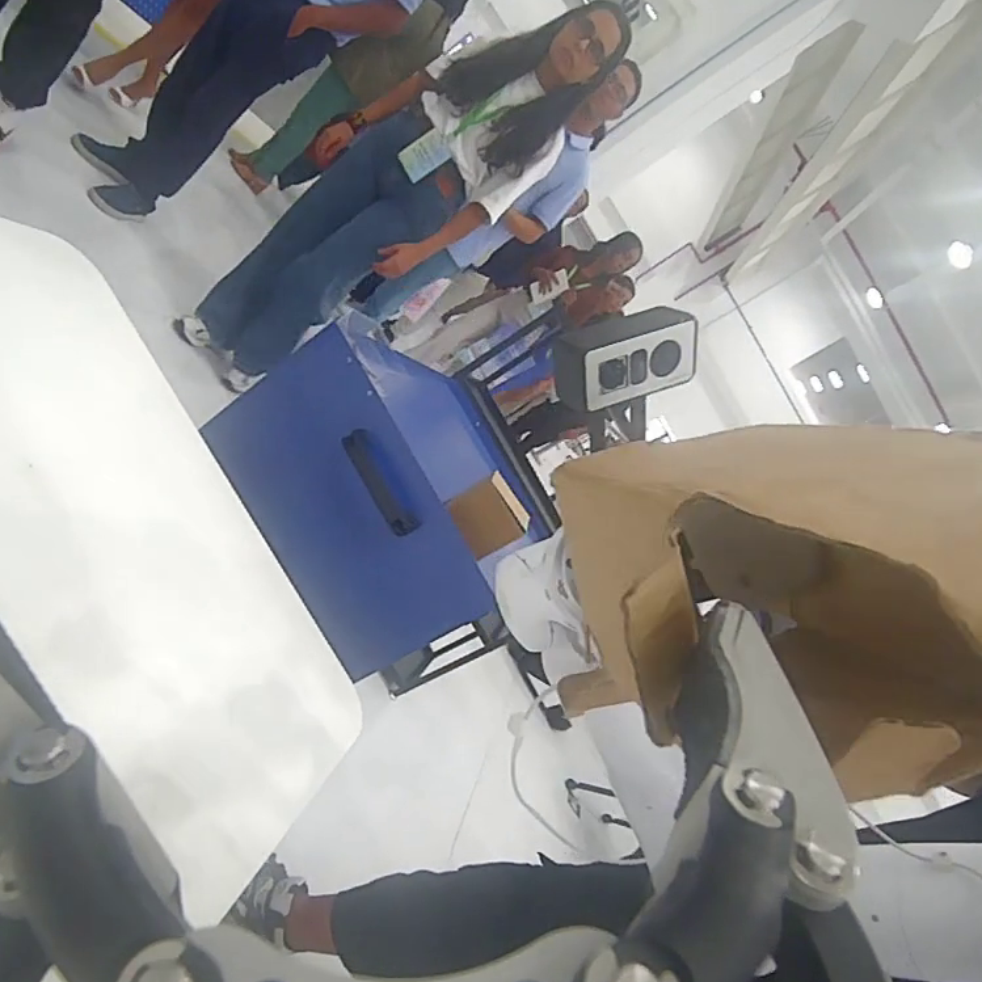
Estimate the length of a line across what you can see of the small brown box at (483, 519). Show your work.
Real size ≈ 8.4 cm
Edge pixels: (460, 533), (517, 500)
Size in the image = √((517 - 460)² + (533 - 500)²) = 66 px
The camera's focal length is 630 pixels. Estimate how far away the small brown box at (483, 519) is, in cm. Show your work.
Depth = focal length × real size / size in the image = 630 × 8.4 / 66 = 80.2 cm
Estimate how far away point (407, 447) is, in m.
0.763
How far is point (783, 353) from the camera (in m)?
6.157
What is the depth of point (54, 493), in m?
0.464
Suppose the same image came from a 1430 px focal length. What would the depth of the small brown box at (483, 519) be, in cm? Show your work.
Depth = focal length × real size / size in the image = 1430 × 8.4 / 66 = 182.0 cm
